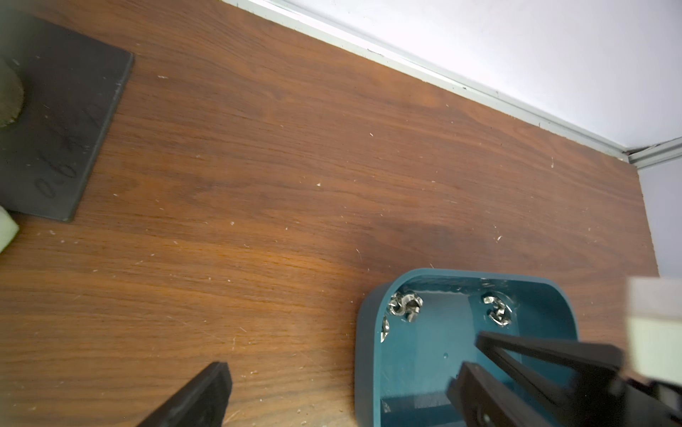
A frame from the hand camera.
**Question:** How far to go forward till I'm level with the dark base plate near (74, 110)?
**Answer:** I'd say 14.6 centimetres.

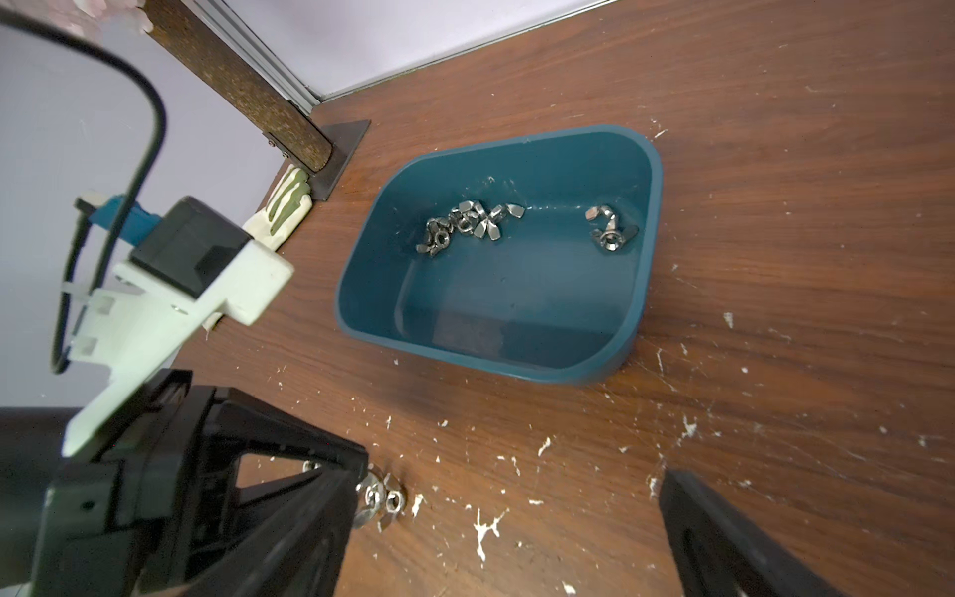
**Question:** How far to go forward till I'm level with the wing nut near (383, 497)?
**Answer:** I'd say 10.5 centimetres.

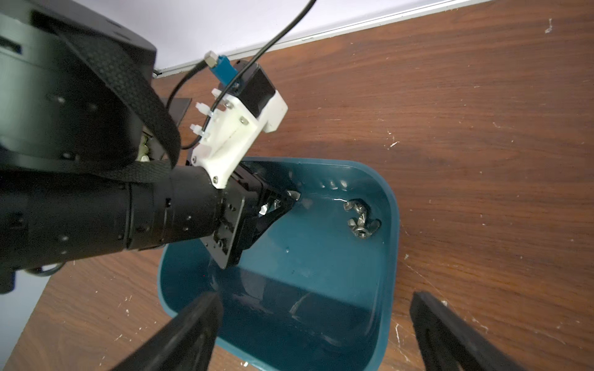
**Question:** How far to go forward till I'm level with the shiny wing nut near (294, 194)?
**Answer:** I'd say 17.2 centimetres.

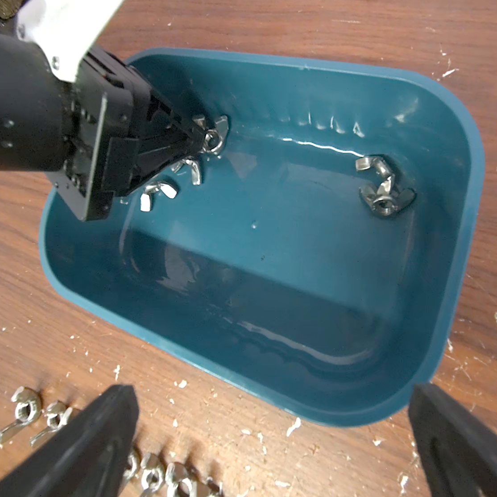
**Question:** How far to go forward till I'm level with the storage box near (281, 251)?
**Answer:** I'd say 12.8 centimetres.

